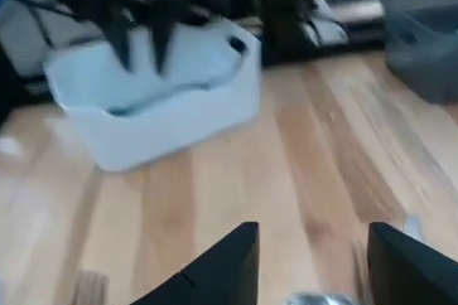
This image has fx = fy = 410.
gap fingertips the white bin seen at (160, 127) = 33 centimeters
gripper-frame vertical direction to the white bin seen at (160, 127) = down
